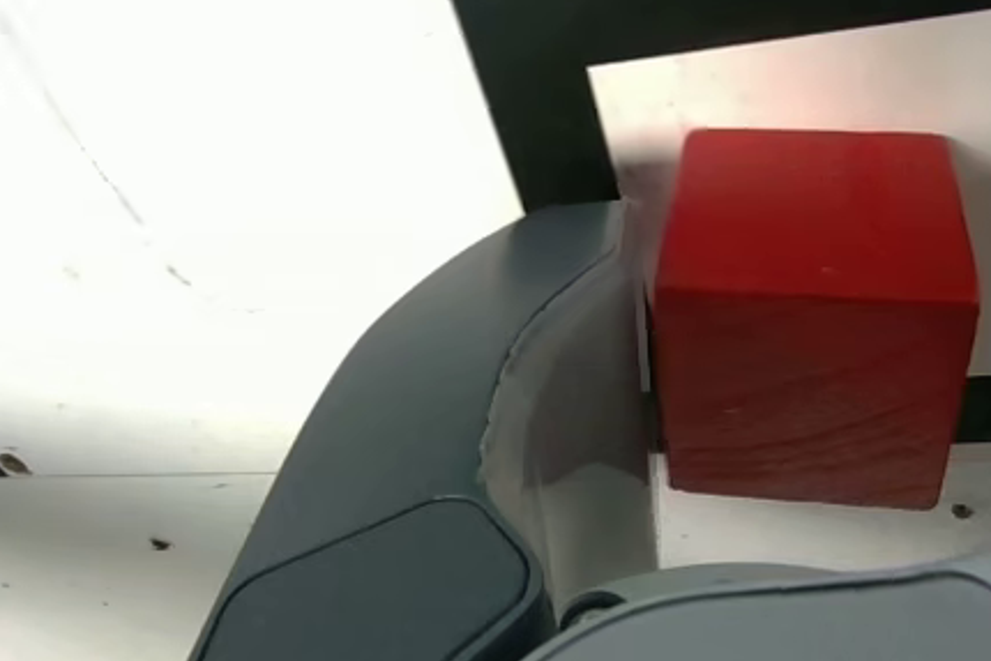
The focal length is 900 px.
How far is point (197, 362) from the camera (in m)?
0.198
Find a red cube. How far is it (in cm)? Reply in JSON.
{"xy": [814, 286], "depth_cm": 11.1}
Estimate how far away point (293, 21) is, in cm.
14.2
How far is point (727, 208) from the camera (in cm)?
12.4
